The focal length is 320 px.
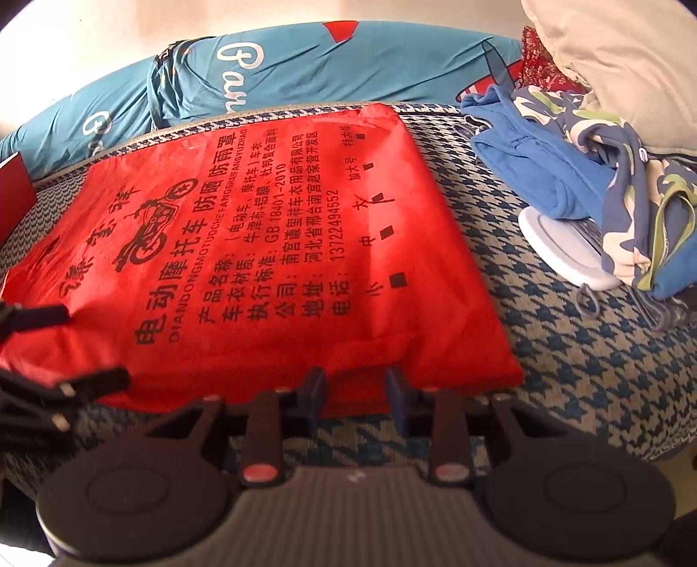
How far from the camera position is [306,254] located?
0.745 ft

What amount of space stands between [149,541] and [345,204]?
0.270 metres

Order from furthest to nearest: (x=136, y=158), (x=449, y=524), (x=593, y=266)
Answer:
(x=136, y=158) > (x=593, y=266) > (x=449, y=524)

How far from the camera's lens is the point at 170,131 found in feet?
1.405

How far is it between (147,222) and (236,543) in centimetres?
32.3

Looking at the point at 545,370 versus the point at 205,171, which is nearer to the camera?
the point at 545,370

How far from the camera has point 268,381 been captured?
162 millimetres

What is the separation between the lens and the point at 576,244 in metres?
0.229

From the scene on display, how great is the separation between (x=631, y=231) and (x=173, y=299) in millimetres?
334

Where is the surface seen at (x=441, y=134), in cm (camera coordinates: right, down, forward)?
(11.4, -22.7, 39.3)

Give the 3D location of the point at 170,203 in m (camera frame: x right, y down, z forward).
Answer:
(-0.196, -0.101, 0.287)

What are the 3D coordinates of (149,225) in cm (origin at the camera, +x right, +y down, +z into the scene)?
(-20.4, -7.4, 26.5)

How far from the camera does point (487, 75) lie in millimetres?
462

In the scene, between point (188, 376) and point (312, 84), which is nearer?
point (188, 376)

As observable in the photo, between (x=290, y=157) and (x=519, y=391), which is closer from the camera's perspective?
(x=519, y=391)

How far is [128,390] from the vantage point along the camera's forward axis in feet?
0.505

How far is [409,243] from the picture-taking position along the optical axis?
0.221 metres

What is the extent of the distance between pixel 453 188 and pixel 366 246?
13.8cm

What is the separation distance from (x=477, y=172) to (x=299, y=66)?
35.6 centimetres

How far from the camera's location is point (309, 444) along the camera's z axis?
148mm

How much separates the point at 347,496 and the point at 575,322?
8.29 inches

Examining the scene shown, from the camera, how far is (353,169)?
31.1cm

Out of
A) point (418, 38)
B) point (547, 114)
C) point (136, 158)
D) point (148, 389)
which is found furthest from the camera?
point (418, 38)
